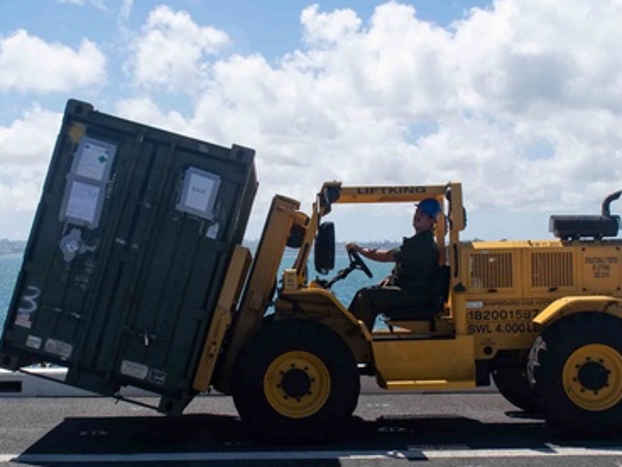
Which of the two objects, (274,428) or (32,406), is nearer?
(274,428)

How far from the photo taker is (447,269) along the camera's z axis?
1054 centimetres

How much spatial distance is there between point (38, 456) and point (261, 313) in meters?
2.53

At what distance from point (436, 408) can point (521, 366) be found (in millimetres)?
1803

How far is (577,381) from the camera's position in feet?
33.6

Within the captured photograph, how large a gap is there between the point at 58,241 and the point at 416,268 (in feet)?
11.3

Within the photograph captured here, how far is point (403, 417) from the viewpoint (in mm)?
11701

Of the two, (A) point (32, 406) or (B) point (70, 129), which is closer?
(B) point (70, 129)

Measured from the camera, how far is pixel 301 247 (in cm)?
1054

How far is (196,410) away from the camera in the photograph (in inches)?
492

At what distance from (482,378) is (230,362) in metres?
2.54

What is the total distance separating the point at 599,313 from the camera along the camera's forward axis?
10449mm

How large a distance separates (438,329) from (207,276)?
2.38 meters

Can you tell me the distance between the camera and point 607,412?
10178mm

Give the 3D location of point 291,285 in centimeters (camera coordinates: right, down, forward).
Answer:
(-19, 51, 1049)

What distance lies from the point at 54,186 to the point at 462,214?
3911 millimetres

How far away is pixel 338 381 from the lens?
10.1m

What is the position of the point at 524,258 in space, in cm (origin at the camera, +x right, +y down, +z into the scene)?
(214, 25, 1073)

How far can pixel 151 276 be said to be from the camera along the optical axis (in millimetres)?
9934

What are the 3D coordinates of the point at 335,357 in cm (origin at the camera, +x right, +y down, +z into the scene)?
(23, 118, 1012)
